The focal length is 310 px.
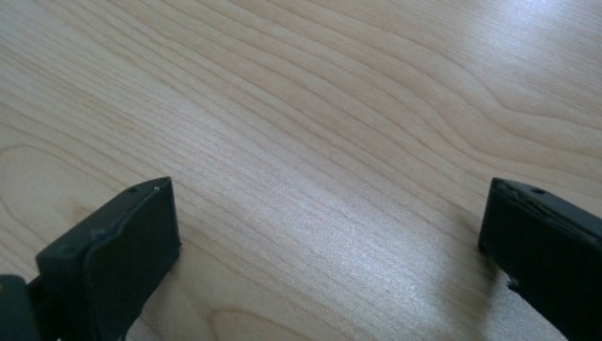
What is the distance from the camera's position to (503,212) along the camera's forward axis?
7.5cm

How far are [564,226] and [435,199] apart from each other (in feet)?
0.142

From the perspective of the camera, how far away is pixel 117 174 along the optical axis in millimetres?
108

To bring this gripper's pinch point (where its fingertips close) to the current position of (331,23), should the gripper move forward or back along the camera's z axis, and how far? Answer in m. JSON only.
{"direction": "forward", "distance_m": 0.029}

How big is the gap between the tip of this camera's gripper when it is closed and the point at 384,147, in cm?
2.6

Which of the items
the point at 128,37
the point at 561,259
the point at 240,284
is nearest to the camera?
the point at 561,259

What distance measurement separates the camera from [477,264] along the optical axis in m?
0.094

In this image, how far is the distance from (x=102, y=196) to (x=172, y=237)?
41 mm

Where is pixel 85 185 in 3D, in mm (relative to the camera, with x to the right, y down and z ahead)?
(-74, 5, 106)

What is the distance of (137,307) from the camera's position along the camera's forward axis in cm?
6.6

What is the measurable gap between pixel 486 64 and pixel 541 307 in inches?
3.96

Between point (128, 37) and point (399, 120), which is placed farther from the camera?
point (128, 37)

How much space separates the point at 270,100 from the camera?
0.122 meters

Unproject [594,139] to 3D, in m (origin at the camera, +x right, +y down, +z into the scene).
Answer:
(0.109, -0.011, 0.113)

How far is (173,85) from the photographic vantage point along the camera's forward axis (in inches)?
4.95

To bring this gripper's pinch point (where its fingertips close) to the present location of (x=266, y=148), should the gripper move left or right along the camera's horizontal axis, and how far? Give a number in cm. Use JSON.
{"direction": "left", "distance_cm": 2.1}

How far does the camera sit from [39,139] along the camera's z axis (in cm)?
11.5

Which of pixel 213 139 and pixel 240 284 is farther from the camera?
pixel 213 139

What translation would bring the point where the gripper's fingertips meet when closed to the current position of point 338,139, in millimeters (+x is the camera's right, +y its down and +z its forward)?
(5, -18, 1)

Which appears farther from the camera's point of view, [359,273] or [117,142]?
[117,142]

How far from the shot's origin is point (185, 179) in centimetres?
10.7

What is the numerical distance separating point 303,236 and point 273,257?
1.1 centimetres

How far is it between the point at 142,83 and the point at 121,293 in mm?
94

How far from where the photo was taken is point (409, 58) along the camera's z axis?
0.431 ft

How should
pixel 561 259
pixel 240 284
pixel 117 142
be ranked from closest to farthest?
1. pixel 561 259
2. pixel 240 284
3. pixel 117 142

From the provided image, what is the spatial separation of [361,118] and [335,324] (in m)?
0.072

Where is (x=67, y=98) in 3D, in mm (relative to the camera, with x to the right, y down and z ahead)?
(-94, -29, 123)
